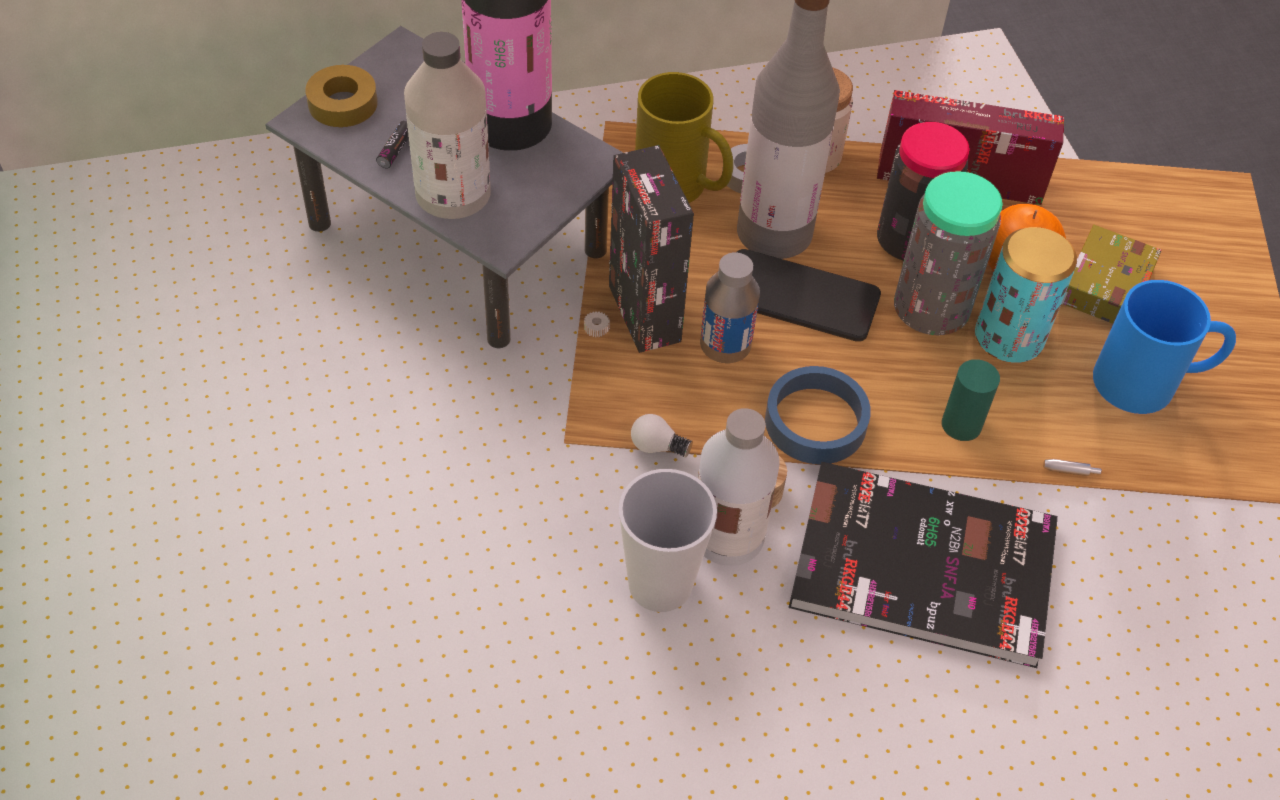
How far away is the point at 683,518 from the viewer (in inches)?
48.69

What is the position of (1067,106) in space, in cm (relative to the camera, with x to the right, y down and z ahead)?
(79.2, -54.4, 282.4)

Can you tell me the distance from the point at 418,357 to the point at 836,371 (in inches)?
15.09

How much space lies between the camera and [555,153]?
1.387 meters

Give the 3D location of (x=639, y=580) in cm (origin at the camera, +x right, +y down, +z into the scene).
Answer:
(0.0, 14.4, 121.8)

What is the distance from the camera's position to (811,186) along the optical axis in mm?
1423

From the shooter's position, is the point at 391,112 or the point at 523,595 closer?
the point at 523,595

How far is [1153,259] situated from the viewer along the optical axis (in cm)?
147.5

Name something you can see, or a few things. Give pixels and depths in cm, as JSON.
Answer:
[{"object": "mug", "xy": [682, 136], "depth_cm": 145.4}, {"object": "battery", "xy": [393, 145], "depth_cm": 136.6}]

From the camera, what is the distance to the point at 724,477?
119.3 cm

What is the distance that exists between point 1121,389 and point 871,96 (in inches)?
17.80

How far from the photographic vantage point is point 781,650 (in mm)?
1238

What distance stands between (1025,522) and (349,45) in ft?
2.975

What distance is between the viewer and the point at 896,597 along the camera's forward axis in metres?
1.252

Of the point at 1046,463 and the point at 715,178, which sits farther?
the point at 715,178

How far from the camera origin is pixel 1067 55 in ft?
9.551

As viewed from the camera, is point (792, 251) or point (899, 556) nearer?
point (899, 556)

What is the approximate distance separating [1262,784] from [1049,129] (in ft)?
2.122
